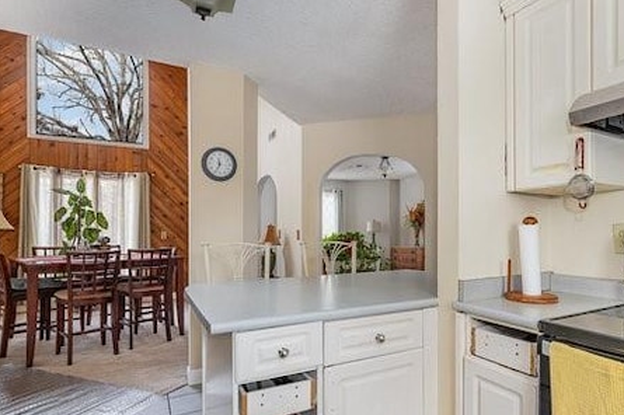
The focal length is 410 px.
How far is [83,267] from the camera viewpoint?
3.74m

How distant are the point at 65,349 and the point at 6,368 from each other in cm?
55

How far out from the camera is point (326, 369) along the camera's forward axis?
135 cm

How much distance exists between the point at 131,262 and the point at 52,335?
1.44 m

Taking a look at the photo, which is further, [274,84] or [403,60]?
[274,84]

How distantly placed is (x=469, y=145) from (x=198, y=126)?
2.49 metres

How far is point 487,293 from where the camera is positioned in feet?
5.04

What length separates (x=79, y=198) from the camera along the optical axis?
4560 mm

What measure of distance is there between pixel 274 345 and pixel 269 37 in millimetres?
2196

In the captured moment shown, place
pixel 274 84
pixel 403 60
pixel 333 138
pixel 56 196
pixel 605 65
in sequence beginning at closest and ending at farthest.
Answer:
pixel 605 65 < pixel 403 60 < pixel 274 84 < pixel 333 138 < pixel 56 196

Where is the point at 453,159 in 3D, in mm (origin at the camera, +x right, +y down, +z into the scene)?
(555, -185, 1557)

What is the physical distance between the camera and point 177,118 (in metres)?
7.41

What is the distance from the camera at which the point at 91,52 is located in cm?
714

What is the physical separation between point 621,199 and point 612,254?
22 cm

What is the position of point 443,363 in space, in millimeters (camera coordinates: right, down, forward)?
(522, 617, 1536)

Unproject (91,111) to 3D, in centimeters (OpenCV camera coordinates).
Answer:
(-345, -150, 699)

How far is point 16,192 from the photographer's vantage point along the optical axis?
627 cm

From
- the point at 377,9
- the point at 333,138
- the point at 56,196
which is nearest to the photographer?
the point at 377,9

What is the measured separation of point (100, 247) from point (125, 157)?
267 centimetres

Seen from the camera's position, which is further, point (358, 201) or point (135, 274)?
point (358, 201)

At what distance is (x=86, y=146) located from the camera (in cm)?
678

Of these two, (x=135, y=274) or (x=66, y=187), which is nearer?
(x=135, y=274)

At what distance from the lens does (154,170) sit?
23.5 feet
